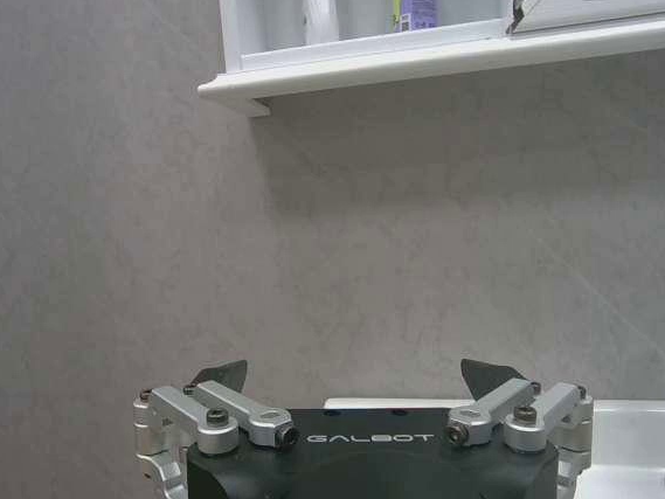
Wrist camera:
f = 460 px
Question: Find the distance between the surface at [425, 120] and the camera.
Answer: 53.6 cm

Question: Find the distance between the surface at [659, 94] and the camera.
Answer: 48.6 cm

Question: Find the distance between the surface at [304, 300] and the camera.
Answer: 59.3 cm

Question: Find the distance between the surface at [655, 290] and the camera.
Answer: 50.8 cm

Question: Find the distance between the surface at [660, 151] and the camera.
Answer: 49.2 cm

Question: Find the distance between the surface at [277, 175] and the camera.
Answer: 58.0 cm

